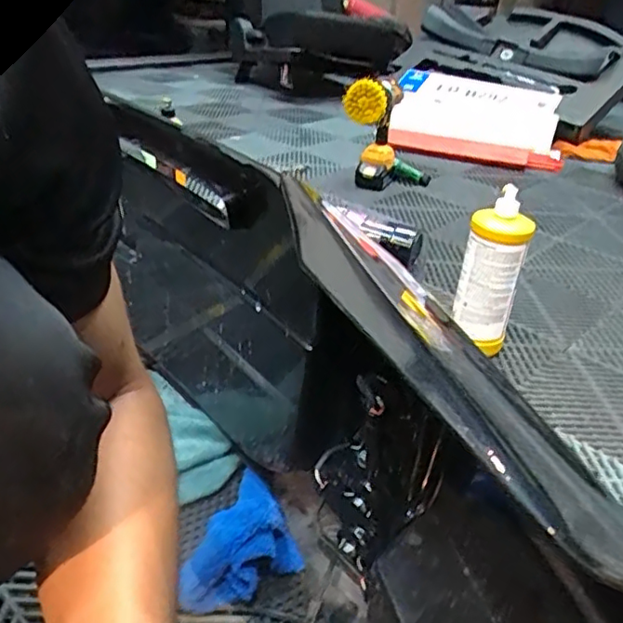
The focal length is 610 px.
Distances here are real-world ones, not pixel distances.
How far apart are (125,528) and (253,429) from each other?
28.2 cm

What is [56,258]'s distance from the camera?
0.267 m

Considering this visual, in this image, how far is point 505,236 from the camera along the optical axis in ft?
2.748

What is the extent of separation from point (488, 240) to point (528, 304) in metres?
0.349

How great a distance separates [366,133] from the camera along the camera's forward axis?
194.3 cm

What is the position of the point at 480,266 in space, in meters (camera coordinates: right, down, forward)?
(0.245, -0.065, 0.885)

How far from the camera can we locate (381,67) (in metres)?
2.691

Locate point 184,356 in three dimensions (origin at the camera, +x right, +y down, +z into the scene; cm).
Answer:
(-13.8, 4.9, 66.6)

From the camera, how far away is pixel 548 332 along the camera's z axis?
3.500 ft

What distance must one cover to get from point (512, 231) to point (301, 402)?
1.556 ft

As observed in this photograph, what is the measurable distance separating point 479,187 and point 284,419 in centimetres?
124.8

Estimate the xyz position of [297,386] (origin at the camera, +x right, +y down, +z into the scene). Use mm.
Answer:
(-12, 64, 518)

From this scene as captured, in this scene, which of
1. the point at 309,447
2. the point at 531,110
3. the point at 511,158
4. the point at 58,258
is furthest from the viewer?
the point at 531,110

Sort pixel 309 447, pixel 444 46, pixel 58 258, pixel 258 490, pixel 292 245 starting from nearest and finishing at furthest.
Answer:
pixel 58 258 < pixel 292 245 < pixel 309 447 < pixel 258 490 < pixel 444 46

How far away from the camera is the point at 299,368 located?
51.0 centimetres

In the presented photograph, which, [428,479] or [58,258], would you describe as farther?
[428,479]

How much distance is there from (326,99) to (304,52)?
221mm

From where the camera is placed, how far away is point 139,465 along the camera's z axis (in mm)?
337

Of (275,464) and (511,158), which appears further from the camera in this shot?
(511,158)

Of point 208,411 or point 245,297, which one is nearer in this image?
point 245,297

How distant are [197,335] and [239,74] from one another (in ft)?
7.846

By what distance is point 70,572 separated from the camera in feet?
0.958

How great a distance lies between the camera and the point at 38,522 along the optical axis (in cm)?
21.7
